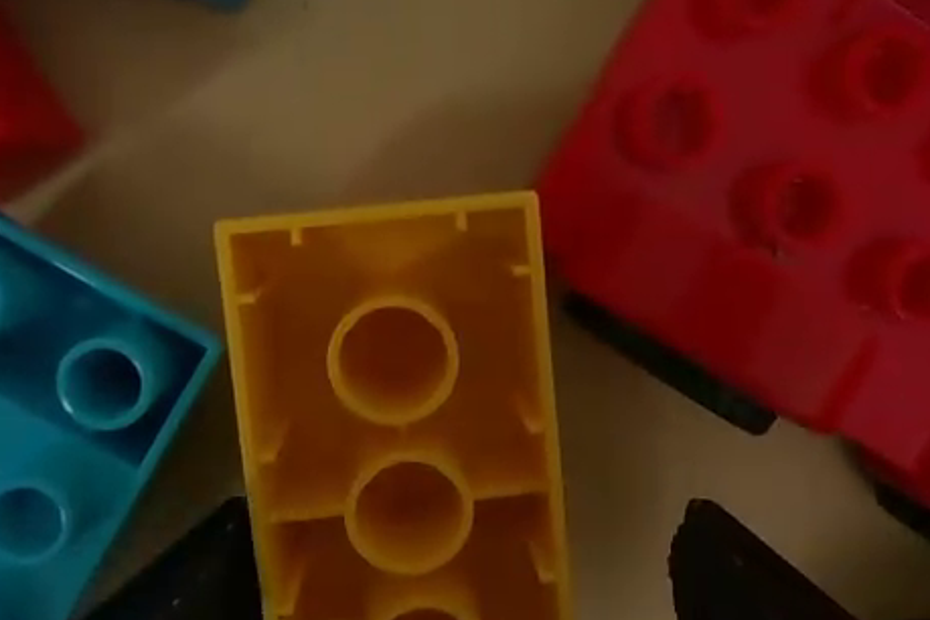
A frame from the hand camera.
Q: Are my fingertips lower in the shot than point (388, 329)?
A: yes
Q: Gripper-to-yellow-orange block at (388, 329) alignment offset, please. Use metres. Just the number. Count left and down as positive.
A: +0.009, -0.028
